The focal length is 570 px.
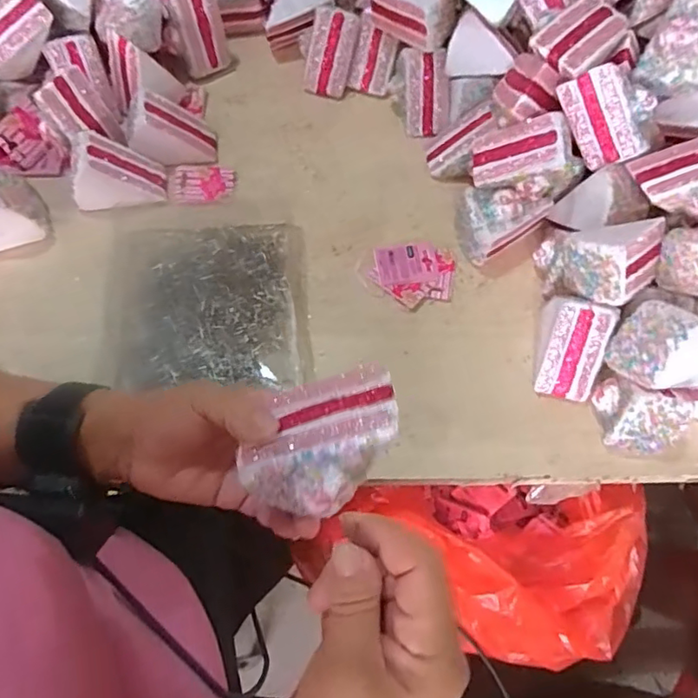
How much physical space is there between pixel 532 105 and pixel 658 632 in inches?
47.81

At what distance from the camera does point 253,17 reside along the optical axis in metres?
0.73

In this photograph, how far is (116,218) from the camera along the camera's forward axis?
24.01 inches

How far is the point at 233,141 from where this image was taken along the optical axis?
0.66 metres

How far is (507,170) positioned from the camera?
551 millimetres

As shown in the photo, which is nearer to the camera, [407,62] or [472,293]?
[472,293]

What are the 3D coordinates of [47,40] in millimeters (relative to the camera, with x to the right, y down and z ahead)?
(-335, -343, 629)

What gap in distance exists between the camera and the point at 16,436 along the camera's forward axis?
1.127ft

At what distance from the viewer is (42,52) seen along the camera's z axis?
0.63 m

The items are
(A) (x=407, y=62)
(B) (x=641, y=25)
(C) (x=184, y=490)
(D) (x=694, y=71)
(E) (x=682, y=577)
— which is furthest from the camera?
(E) (x=682, y=577)

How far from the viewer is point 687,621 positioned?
1230mm

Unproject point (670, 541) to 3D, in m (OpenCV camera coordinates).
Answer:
(0.781, 0.467, 1.373)

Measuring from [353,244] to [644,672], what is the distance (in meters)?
1.15

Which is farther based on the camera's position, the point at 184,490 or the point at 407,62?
the point at 407,62

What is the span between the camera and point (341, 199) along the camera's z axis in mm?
632

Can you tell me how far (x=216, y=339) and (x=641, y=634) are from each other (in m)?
1.24

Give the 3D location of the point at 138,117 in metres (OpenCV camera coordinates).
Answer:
(-0.221, -0.243, 0.595)

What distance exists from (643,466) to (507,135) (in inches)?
13.22

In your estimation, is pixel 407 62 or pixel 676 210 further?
pixel 407 62

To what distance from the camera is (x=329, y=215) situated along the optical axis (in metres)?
0.62

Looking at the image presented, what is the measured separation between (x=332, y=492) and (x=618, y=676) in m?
1.26

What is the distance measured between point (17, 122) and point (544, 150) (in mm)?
554

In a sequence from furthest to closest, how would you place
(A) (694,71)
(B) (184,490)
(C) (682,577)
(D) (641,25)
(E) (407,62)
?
(C) (682,577)
(E) (407,62)
(D) (641,25)
(A) (694,71)
(B) (184,490)
